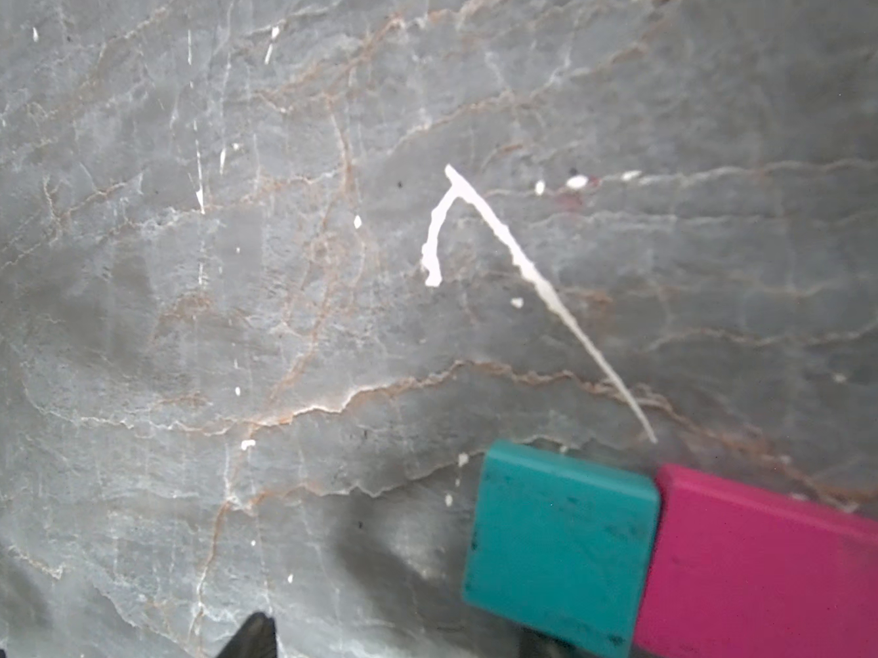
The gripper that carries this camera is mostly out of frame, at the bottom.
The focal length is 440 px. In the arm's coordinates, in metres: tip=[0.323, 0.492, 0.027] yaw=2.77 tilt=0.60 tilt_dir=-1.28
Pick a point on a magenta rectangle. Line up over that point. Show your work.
Magenta rectangle: at (848, 614)
Where the gripper would land: (432, 605)
Error right in the picture ~ 0.073 m
Error up in the picture ~ 0.018 m (measured in the arm's xy plane; from this camera angle, the point appears below the landing spot)
Picture right, in the arm's axes = (cos(yaw), sin(yaw)) = (cos(2.77), sin(2.77)) = (-0.932, 0.363)
Picture up, in the arm's axes = (-sin(yaw), cos(yaw)) = (-0.363, -0.932)
Move = error right * picture right + error up * picture up = 0.073 * (-0.932, 0.363) + 0.018 * (-0.363, -0.932) = (-0.075, 0.010) m
Goal = tip + move = (0.323, 0.492) + (-0.075, 0.010) = (0.248, 0.502) m
Distance to move = sqrt((-0.075)**2 + 0.010**2) = 0.076 m
Lined up already (within 0.02 m)? 0.076 >= 0.02, so no
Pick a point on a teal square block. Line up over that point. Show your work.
Teal square block: at (562, 549)
Where the gripper would land: (432, 605)
Error right in the picture ~ 0.031 m
Error up in the picture ~ 0.022 m
Picture right, in the arm's axes = (cos(yaw), sin(yaw)) = (cos(2.77), sin(2.77)) = (-0.932, 0.363)
Picture up, in the arm's axes = (-sin(yaw), cos(yaw)) = (-0.363, -0.932)
Move = error right * picture right + error up * picture up = 0.031 * (-0.932, 0.363) + 0.022 * (-0.363, -0.932) = (-0.037, -0.009) m
Goal = tip + move = (0.323, 0.492) + (-0.037, -0.009) = (0.286, 0.483) m
Distance to move = sqrt((-0.037)**2 + (-0.009)**2) = 0.038 m
Lined up already (within 0.02 m)? 0.038 >= 0.02, so no
